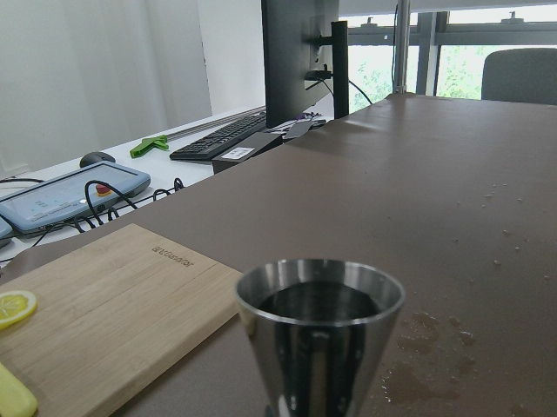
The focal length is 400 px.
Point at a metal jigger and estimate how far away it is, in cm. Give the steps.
Position in the image: (318, 364)
Endpoints: (249, 338), (387, 338)
Size in pixels = 387 − 249 = 138 px
Real size ≈ 3.8 cm
Distance = focal length × real size / size in pixels = 400 × 3.8 / 138 = 11.0 cm
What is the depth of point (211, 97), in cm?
234.0
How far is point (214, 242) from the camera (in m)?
0.534
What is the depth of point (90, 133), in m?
2.522
